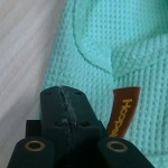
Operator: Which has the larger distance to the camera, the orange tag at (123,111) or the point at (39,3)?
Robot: The point at (39,3).
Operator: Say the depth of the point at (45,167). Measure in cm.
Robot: Approx. 6.0 cm.
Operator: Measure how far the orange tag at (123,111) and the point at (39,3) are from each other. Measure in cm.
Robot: Approx. 7.7 cm.
